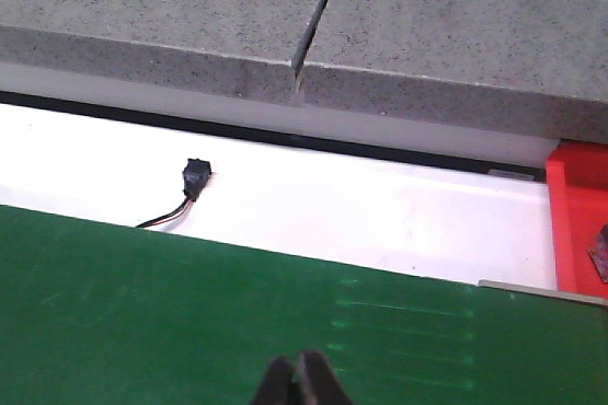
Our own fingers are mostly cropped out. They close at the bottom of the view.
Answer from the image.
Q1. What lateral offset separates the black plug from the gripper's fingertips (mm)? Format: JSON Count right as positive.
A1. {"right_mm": -87}

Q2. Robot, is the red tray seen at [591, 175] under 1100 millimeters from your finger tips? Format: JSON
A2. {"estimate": true}

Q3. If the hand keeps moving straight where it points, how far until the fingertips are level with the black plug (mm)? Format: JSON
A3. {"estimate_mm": 369}

